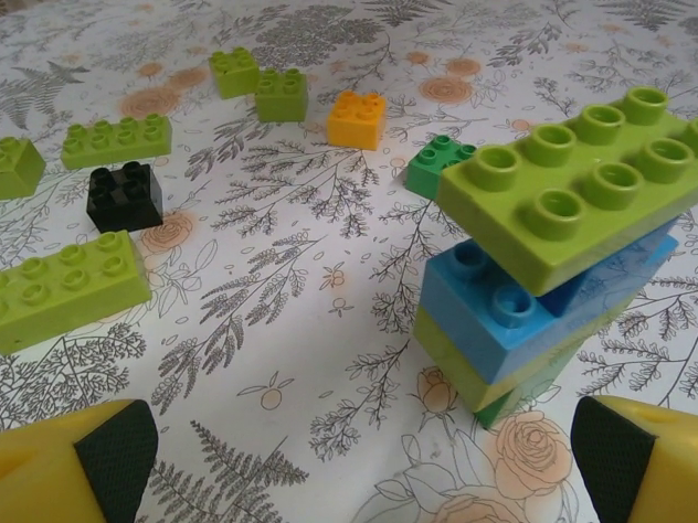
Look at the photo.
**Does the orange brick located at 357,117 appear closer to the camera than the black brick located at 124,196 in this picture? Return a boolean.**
False

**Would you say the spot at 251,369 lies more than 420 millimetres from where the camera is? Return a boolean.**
False

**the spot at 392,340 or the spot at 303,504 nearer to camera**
The spot at 303,504.

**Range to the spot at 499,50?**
360 millimetres.

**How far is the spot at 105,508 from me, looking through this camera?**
78 millimetres.

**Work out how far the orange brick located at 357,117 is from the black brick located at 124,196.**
140 millimetres.

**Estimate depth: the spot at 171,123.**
300 millimetres.

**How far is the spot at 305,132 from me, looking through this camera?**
287 millimetres.

